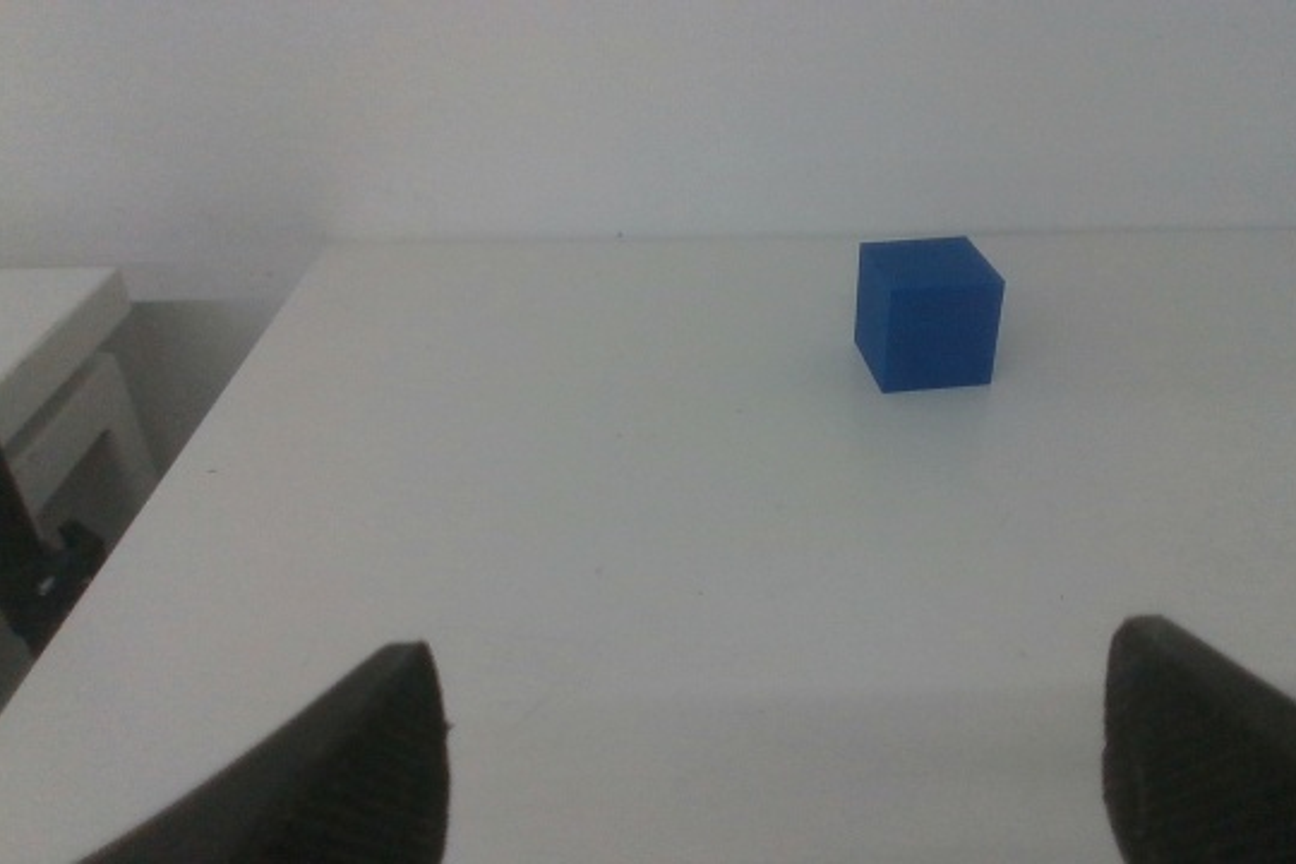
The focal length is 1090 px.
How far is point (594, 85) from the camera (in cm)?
58.2
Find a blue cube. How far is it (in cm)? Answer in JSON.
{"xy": [927, 313], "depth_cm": 46.2}
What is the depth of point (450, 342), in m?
0.527
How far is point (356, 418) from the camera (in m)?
0.466
